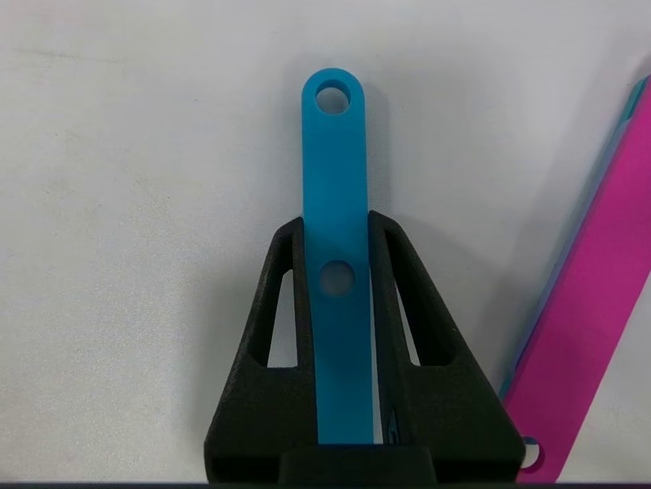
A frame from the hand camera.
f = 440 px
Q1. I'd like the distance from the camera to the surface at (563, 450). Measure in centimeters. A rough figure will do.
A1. 11

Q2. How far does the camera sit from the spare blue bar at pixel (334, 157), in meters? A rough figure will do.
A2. 0.12

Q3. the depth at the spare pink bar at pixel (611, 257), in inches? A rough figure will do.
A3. 5

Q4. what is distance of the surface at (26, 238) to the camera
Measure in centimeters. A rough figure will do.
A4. 13

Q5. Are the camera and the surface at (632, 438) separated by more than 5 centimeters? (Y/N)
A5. Y

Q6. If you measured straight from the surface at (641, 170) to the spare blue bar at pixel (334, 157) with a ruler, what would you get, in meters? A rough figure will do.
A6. 0.08

